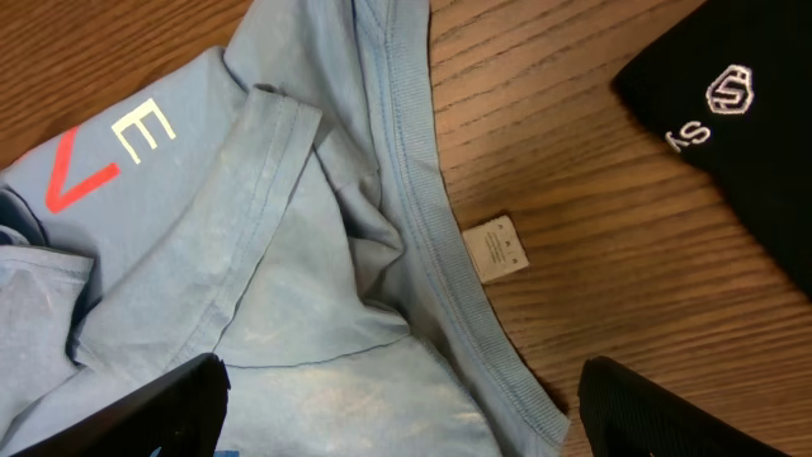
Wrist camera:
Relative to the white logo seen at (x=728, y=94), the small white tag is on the left in the image.
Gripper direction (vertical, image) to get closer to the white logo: up.
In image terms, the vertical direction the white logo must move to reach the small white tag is down.
